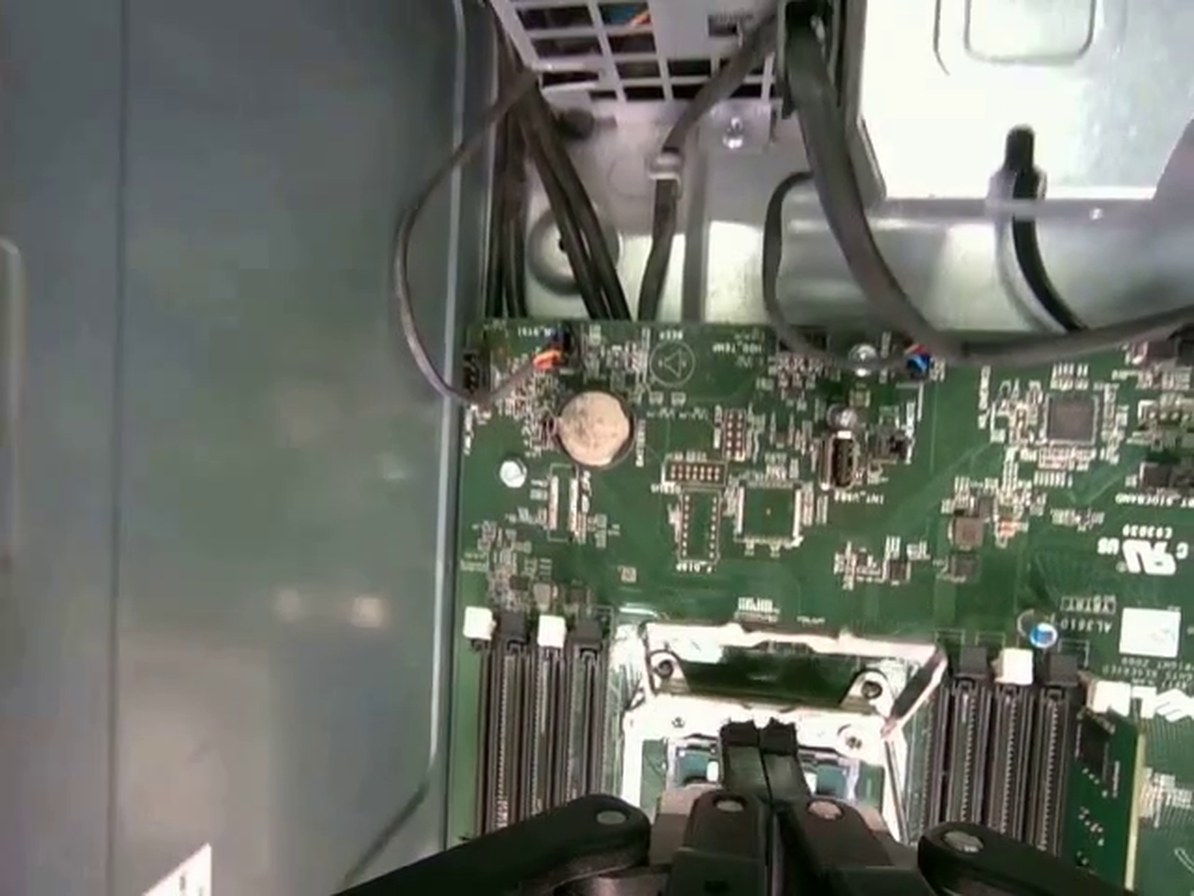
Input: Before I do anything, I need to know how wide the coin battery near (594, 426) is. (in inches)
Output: About 0.8 inches.
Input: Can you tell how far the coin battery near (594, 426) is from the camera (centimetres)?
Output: About 20.1 centimetres.
